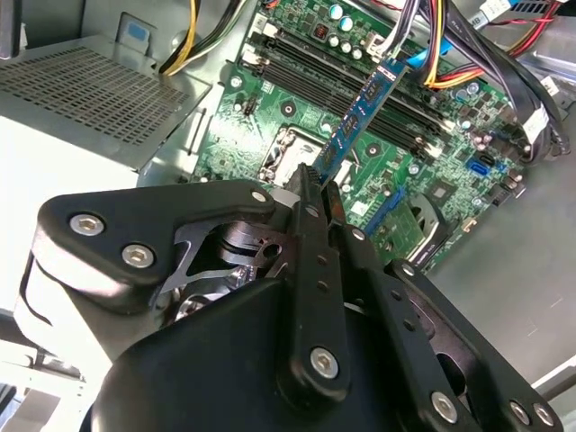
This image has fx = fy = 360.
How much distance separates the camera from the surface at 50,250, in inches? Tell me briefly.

From where the picture was taken, the surface at 50,250 is about 2.7 inches away.

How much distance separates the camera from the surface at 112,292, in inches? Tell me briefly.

From where the picture was taken, the surface at 112,292 is about 2.7 inches away.

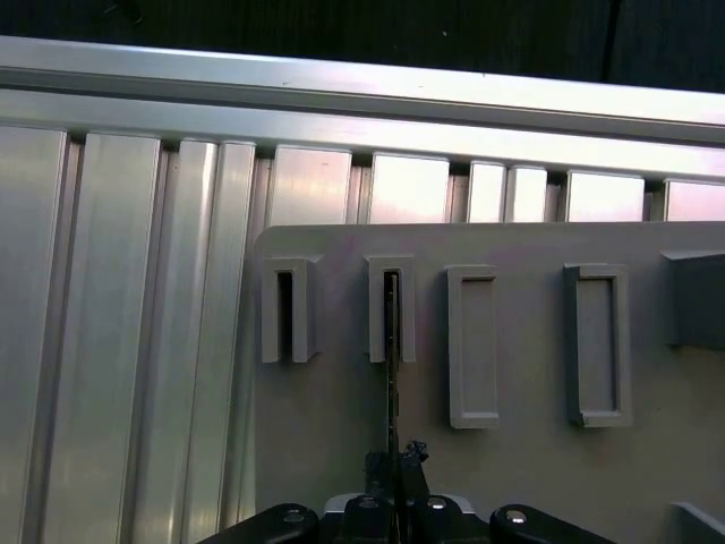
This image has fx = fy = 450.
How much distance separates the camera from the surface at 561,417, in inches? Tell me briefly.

From where the picture was taken, the surface at 561,417 is about 6.8 inches away.

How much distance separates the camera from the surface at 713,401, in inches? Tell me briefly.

From where the picture was taken, the surface at 713,401 is about 6.7 inches away.

